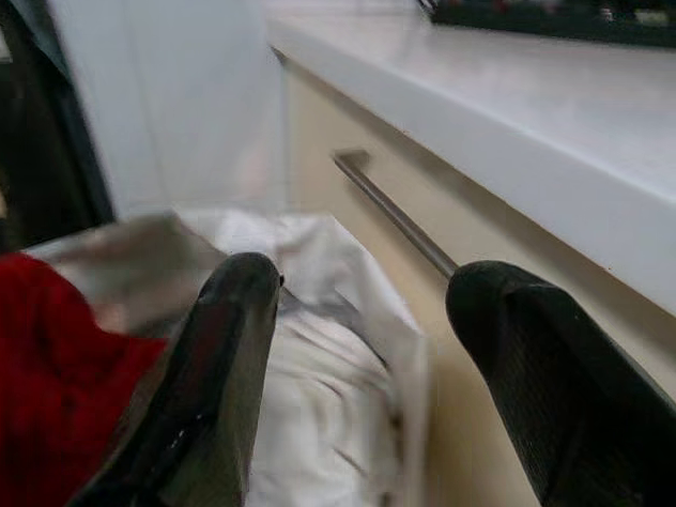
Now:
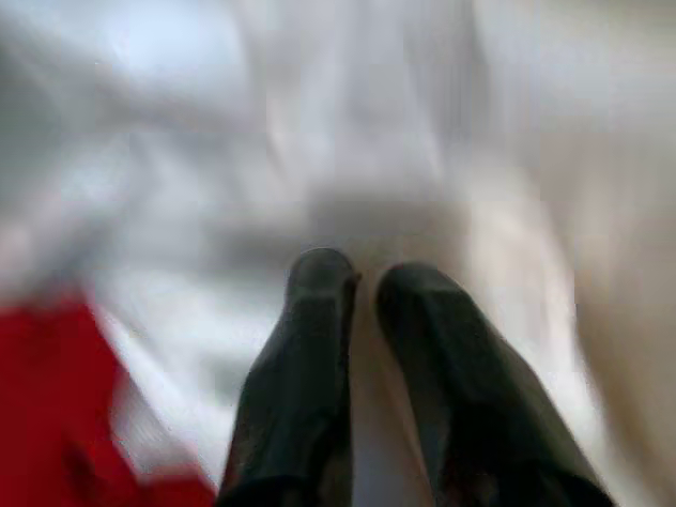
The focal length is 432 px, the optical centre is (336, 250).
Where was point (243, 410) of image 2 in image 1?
on the gripper
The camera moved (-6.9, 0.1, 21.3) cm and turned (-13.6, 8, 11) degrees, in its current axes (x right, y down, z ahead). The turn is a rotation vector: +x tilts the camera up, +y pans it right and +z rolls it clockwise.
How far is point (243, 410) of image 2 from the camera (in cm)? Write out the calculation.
Same point in image 1: it moves with the camera, so can't triangulate
Depth by eye ~ 6.2 cm
